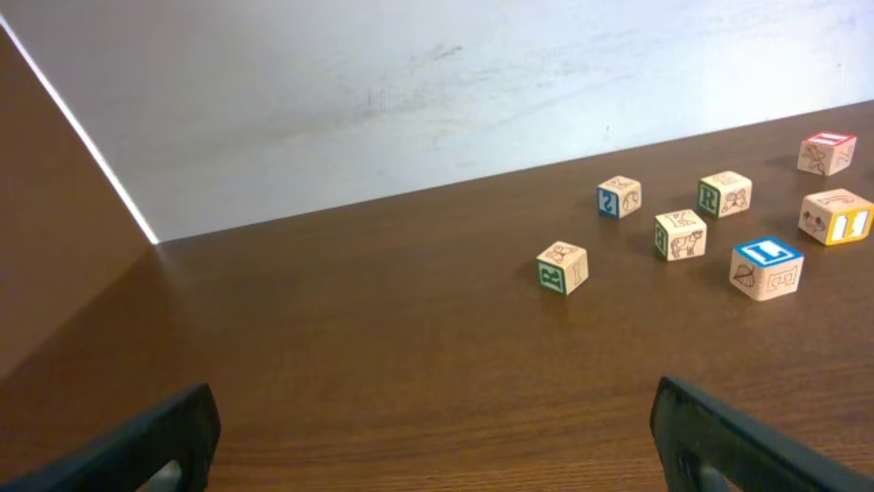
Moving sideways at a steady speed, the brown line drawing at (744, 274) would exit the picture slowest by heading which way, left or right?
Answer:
left
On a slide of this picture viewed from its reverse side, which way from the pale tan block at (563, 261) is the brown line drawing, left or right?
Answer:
left
